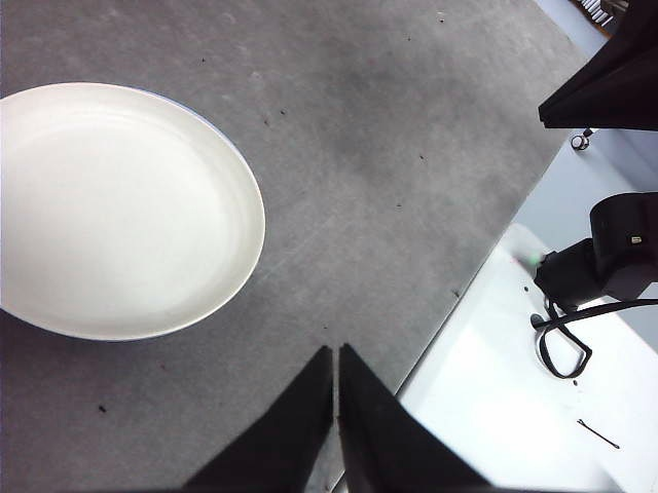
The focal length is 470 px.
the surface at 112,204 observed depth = 319 millimeters
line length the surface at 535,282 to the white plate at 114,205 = 429 millimeters
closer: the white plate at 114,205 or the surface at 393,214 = the white plate at 114,205
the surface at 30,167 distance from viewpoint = 301 millimeters
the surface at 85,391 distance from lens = 290 millimeters
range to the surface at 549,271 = 518 millimeters
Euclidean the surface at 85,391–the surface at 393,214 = 304 millimeters
